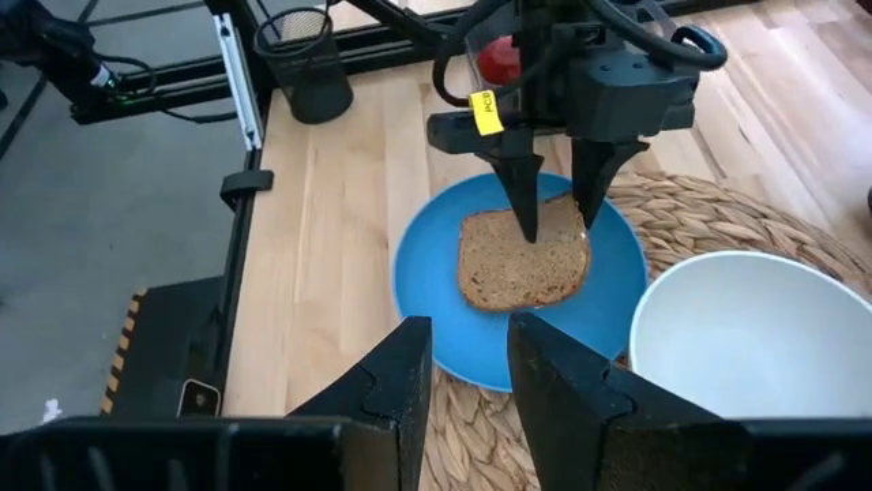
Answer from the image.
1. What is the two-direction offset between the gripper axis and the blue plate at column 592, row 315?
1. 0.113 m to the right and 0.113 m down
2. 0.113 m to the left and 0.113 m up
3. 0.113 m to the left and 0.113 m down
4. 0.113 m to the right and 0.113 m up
1.
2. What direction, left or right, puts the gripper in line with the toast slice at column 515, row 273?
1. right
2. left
1.
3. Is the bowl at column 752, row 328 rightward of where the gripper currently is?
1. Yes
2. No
1.
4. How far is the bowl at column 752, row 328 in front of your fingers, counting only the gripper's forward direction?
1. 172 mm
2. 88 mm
1.
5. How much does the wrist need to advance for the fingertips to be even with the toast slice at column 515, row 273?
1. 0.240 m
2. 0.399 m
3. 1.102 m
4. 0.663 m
1.
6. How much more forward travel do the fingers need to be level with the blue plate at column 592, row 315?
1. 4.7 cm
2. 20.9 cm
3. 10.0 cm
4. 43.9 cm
2.
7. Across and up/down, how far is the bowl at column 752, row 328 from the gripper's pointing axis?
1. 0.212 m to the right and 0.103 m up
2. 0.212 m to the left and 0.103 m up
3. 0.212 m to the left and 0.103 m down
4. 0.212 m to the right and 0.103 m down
4.
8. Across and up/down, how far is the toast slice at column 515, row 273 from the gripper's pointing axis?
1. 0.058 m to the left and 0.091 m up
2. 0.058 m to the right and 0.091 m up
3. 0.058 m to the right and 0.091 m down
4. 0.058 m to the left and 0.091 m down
3.
